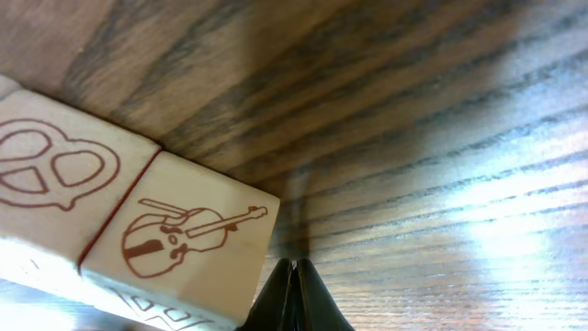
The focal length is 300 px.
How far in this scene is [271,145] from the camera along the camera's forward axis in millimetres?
63

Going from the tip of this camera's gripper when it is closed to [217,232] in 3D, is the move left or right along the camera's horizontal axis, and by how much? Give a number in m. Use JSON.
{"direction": "left", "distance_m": 0.017}

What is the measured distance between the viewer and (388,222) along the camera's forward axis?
0.074 metres

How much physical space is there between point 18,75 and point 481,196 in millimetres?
99

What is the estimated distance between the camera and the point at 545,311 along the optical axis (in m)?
0.090

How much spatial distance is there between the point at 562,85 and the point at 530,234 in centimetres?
3.9

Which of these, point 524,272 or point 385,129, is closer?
point 385,129

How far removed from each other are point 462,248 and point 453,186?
0.081ft

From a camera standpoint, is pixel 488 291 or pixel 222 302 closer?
pixel 222 302

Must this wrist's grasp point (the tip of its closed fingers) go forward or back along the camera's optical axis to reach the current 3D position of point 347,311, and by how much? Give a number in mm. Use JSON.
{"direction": "forward", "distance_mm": 24}

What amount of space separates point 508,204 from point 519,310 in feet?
0.181

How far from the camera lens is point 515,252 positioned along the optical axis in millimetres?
72

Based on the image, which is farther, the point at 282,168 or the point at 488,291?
the point at 488,291

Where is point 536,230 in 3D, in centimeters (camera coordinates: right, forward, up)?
(5.4, 6.5, -1.5)

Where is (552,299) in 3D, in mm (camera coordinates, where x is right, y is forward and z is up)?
(74, 84, -38)

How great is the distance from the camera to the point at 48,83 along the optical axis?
0.062 metres

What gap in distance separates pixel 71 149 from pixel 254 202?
0.138ft

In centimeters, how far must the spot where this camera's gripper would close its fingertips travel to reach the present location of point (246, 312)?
3.5

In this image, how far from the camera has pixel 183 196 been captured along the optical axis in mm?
68

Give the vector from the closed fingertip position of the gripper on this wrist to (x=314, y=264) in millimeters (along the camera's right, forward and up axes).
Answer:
(8, 1, 3)

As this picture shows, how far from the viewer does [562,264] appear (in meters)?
0.072

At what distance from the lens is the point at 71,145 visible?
0.064m

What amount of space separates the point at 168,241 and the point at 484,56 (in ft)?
0.216

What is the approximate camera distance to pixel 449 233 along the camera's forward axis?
0.072m

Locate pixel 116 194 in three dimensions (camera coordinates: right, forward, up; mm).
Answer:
(-38, 64, -7)
